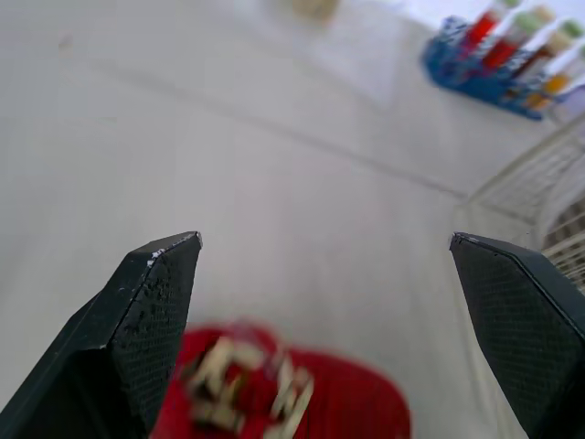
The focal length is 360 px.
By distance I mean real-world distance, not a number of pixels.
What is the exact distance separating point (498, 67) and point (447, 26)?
95 mm

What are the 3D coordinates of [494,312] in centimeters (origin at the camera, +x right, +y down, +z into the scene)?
(4.5, 2.1, 7.9)

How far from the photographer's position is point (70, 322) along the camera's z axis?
61 millimetres

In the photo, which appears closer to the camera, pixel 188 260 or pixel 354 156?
pixel 188 260

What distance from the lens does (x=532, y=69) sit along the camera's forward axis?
20.81 inches

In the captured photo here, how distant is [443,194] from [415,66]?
0.258 metres

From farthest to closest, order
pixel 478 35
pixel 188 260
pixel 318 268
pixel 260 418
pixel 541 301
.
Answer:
pixel 478 35 → pixel 318 268 → pixel 260 418 → pixel 188 260 → pixel 541 301

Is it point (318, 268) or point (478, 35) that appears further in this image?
point (478, 35)

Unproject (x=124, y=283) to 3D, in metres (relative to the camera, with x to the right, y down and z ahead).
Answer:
(-0.031, 0.013, 0.066)

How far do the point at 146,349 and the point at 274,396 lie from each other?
11.6 cm

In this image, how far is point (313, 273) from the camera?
26.4cm

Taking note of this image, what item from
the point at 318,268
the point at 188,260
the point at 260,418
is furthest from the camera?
the point at 318,268

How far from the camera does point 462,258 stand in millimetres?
96

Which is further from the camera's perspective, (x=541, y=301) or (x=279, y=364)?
(x=279, y=364)

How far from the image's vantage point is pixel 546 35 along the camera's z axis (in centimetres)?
52.0

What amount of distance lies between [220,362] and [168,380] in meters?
0.095

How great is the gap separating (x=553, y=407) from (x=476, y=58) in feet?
1.830

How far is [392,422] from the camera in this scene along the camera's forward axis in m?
0.195

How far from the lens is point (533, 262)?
0.236 feet

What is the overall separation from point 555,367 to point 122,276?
7.9cm

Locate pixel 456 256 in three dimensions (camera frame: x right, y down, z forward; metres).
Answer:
(0.045, 0.011, 0.099)

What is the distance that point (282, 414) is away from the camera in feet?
0.536

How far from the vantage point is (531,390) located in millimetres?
67
